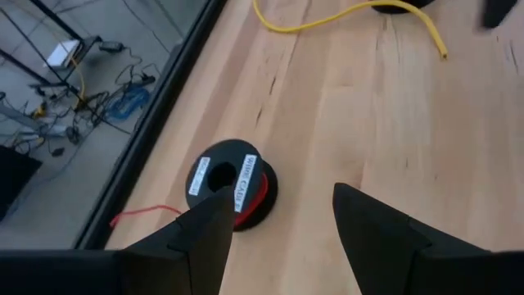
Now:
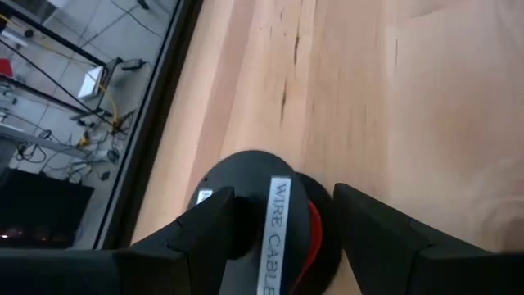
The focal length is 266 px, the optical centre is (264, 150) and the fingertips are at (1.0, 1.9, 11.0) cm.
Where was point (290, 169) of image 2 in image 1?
[257, 151]
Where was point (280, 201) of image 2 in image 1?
[248, 165]
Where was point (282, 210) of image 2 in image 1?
[249, 170]
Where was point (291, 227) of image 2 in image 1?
[252, 178]
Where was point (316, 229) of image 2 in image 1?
[264, 184]
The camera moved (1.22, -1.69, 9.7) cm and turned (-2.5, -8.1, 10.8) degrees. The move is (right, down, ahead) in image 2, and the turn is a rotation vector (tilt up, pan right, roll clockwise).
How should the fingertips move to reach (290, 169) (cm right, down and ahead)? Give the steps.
Match in image 1: (257, 151)
Lens distortion: small
Without the rotation = (257, 151) rotated by (2.5, 8.1, -10.8) degrees = (294, 137)
Disparity in y = 137 - 169 = -32 px
Pixels from centre = 137 - 150 = -13 px
Depth = (focal length · move down - pixels from centre · move ahead) / disparity = (266 · (-1.69) - (-13) · 9.7) / (-32) = (-449.54 - (-126.1)) / (-32) = -323.44 / (-32) = 10.1 cm
Right of the camera = (x - centre x) · depth / focal length = (290 - 264) · 10.1 / 266 = 1.0 cm
Down from the camera = (y - centre y) · depth / focal length = (169 - 150) · 10.1 / 266 = 0.7 cm
From the fingertips = (right, down, depth) - fingertips = (1.0, 0.7, 10.1) - (1.0, 1.9, 11.0) = (0.0, -1.2, -0.9) cm
Between the fingers? maybe
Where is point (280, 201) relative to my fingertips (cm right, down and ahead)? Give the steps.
Match in image 1: (248, 165)
Lens distortion: small
Without the rotation = (248, 165) rotated by (2.5, 8.1, -10.8) degrees = (287, 153)
Disparity in y = 153 - 201 = -48 px
Pixels from centre = 153 - 150 = 3 px
Depth = (focal length · move down - pixels from centre · move ahead) / disparity = (266 · (-1.69) - 3 · 9.7) / (-48) = (-449.54 - 29.1) / (-48) = -478.64 / (-48) = 10.0 cm
Right of the camera = (x - centre x) · depth / focal length = (280 - 264) · 10.0 / 266 = 0.6 cm
Down from the camera = (y - centre y) · depth / focal length = (201 - 150) · 10.0 / 266 = 1.9 cm
From the fingertips = (right, down, depth) - fingertips = (0.6, 1.9, 10.0) - (1.0, 1.9, 11.0) = (-0.4, 0.0, -1.0) cm
Between the fingers? yes
